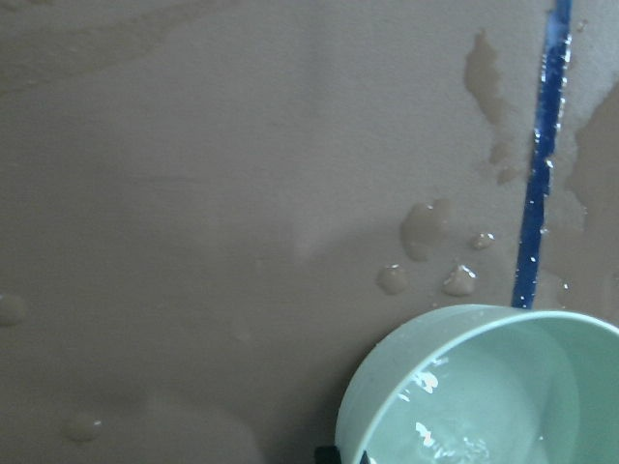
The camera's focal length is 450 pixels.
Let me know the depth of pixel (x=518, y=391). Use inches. Roughly 7.0 in from the viewpoint.
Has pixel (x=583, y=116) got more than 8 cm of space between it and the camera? yes
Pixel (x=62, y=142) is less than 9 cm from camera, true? no
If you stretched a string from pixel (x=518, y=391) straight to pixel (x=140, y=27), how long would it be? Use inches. Around 7.3 in.
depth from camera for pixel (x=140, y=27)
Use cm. 13.4 cm or so.
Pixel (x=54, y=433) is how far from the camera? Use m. Depth: 0.147 m.
